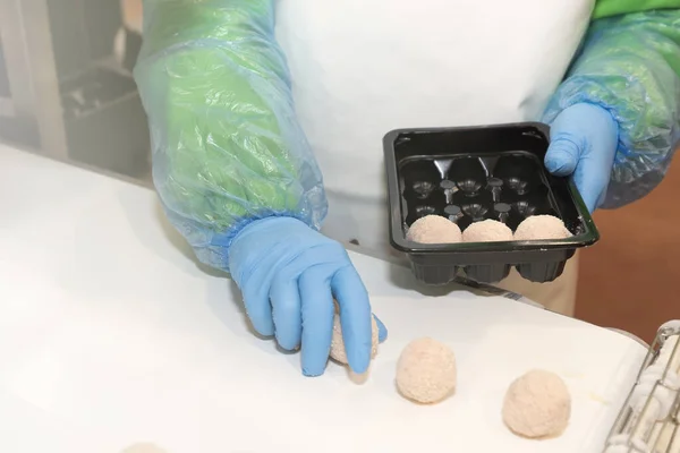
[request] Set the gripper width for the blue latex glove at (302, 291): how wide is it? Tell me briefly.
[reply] It's about 8.9 cm across.
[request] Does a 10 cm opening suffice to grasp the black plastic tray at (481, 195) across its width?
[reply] no
